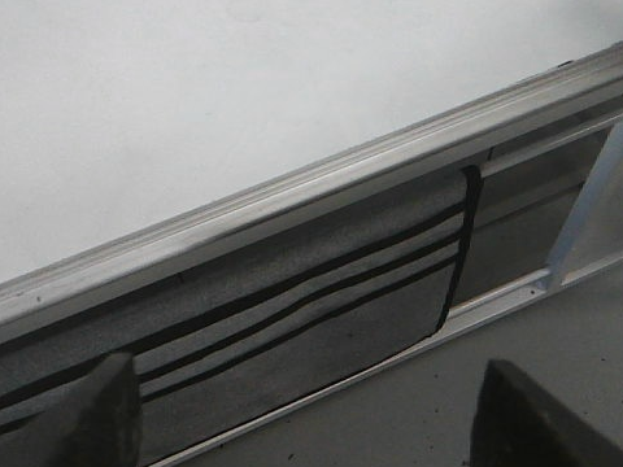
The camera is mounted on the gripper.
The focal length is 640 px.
The range from the camera to the spot at pixel column 441, row 84 is 13.1 inches.
From where the picture was taken, the spot at pixel column 232, row 418 is about 24.6 inches away.
From the viewpoint of this photo, the ledge near column 283, row 195 is 12.9 inches away.
